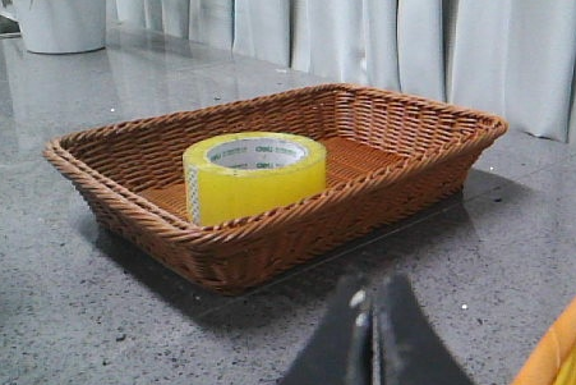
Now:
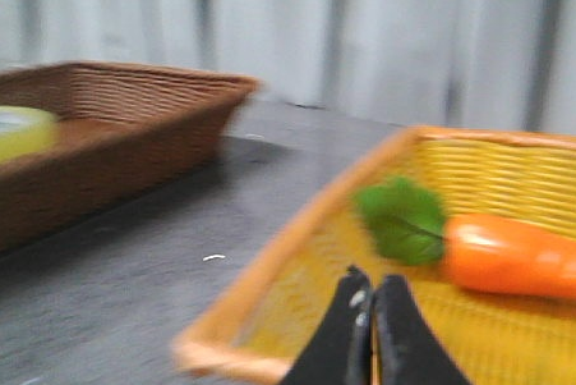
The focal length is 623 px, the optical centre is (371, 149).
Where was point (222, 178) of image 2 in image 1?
[468, 217]
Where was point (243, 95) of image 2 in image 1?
[493, 138]
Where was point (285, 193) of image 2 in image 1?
[527, 242]
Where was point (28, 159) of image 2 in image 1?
[319, 201]
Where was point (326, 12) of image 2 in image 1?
[575, 45]
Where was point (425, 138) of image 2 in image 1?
out of view
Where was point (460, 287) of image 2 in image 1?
out of view
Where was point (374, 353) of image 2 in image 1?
on the gripper
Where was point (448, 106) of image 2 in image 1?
out of view
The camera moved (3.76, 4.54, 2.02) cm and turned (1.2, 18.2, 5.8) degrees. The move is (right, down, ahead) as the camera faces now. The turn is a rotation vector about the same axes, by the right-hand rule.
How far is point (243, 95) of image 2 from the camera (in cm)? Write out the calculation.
Match in image 1: (493, 138)
Lens distortion: small
Without the rotation = (493, 138) rotated by (-1.2, -18.2, -5.8) degrees = (292, 149)
Parallax in y = 149 - 95 = 54 px
Pixels from centre = 149 - 149 = 0 px
Depth = (focal length · move down - pixels from centre · move ahead) / parallax = (623 · 4.54 - 0 · 2.02) / 54 = (2828.42 - 0) / 54 = 2828.42 / 54 = 52.4 cm
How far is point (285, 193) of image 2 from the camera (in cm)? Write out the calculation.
Match in image 1: (527, 242)
Lens distortion: small
Without the rotation = (527, 242) rotated by (-1.2, -18.2, -5.8) degrees = (335, 247)
Parallax in y = 247 - 193 = 54 px
Pixels from centre = 247 - 149 = 98 px
Depth = (focal length · move down - pixels from centre · move ahead) / parallax = (623 · 4.54 - 98 · 2.02) / 54 = (2828.42 - 197.96) / 54 = 2630.46 / 54 = 48.7 cm
